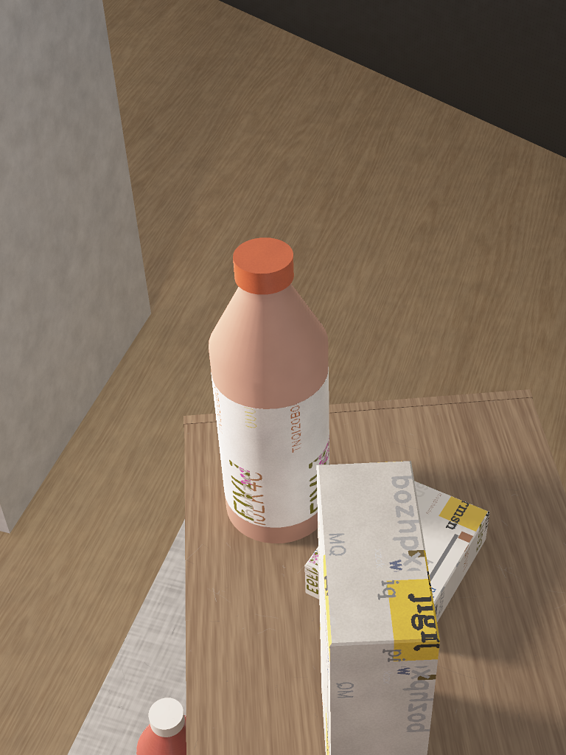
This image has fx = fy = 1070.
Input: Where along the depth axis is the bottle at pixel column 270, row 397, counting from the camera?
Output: About 552 millimetres.
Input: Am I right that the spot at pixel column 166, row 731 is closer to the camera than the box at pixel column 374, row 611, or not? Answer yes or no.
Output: No.
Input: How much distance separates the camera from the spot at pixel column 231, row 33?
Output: About 4405 millimetres.
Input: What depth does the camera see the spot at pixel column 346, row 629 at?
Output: About 385 millimetres.
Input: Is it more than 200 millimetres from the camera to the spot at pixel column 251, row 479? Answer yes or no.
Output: Yes.
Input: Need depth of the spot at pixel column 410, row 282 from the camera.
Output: About 3144 millimetres.
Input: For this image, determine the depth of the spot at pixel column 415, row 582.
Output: About 399 millimetres.
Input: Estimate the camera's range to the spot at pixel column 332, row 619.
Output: About 388 millimetres.
